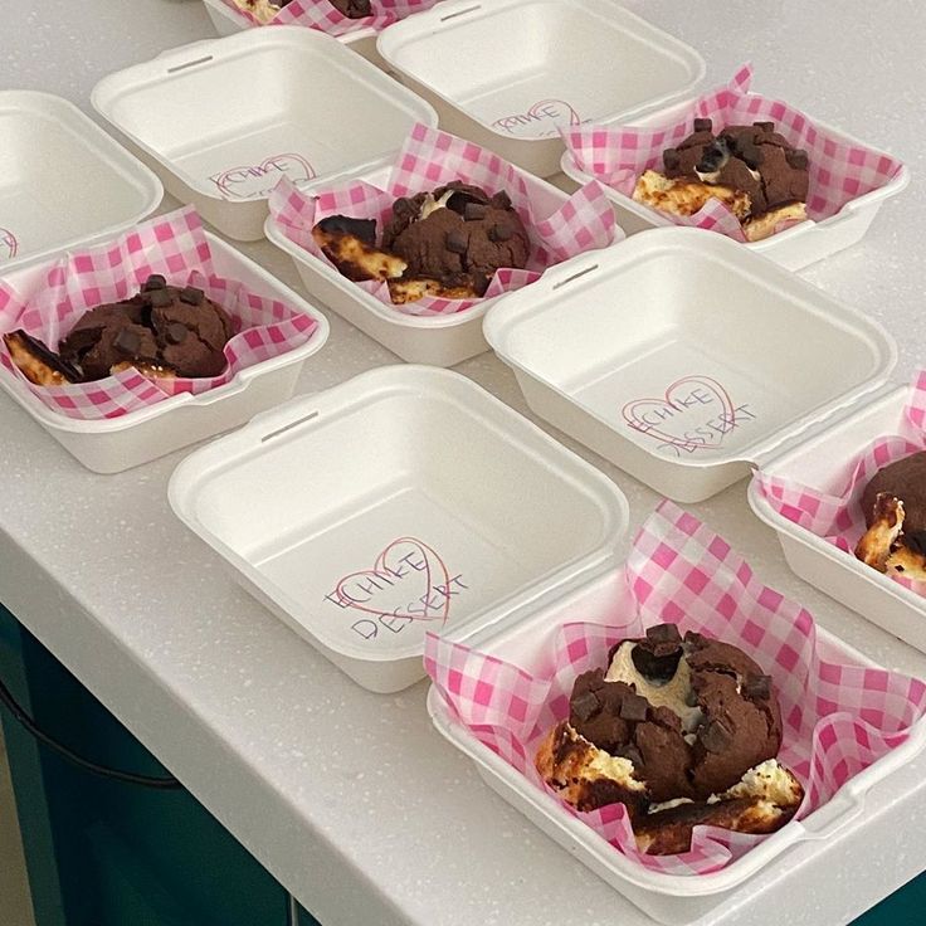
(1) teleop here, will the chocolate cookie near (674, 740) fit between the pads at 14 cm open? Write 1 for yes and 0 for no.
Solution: 1
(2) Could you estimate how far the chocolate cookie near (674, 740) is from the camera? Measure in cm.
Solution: Somewhere near 95.1 cm.
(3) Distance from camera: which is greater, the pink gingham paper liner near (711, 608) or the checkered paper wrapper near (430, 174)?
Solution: The checkered paper wrapper, it's more distant.
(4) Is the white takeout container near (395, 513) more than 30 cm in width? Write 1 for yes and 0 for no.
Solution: 0
